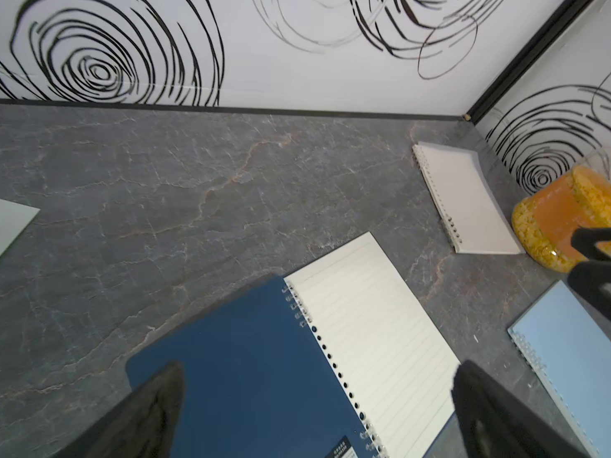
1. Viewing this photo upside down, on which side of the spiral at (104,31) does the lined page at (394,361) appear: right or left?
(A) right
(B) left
B
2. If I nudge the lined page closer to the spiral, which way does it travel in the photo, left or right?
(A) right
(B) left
B
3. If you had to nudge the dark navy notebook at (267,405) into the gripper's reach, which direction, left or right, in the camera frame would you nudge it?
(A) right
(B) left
A
